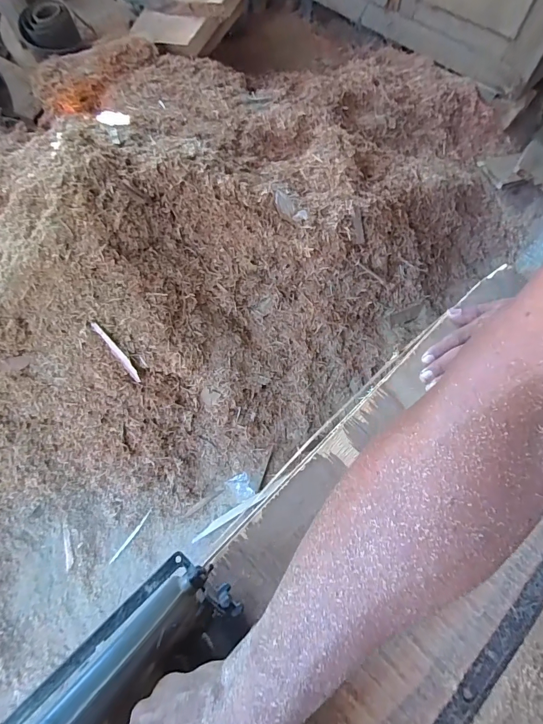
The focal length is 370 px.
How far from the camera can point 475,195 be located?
43.50 inches

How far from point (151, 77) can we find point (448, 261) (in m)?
0.970

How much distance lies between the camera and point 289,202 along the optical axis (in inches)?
31.41

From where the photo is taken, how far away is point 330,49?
1310mm

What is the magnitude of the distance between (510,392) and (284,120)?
39.03 inches

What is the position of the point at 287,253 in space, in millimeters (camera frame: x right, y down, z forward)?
(37, -241, 818)

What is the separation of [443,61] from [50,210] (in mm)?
1216

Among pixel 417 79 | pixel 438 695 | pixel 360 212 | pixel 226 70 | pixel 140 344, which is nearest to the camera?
pixel 438 695

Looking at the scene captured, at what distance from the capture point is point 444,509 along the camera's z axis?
0.161 metres

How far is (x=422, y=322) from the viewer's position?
3.337 ft

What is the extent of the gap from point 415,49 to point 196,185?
3.224 feet

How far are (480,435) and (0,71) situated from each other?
6.382ft

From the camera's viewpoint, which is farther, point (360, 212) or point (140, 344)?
point (360, 212)

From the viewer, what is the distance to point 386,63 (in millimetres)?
1173

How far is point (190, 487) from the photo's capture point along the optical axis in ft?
2.909

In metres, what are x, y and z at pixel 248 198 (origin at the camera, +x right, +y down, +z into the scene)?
(-0.048, -0.346, 0.778)

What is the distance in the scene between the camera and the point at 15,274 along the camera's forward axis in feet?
2.320

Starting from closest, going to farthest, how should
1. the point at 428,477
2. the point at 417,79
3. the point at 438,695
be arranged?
the point at 428,477, the point at 438,695, the point at 417,79

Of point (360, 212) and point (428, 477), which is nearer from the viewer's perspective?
point (428, 477)

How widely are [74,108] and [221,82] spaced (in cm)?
41.8

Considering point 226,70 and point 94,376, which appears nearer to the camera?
point 94,376

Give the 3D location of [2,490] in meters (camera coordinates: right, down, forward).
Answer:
(-0.616, 0.294, 0.844)

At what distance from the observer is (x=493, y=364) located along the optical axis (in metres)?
0.160
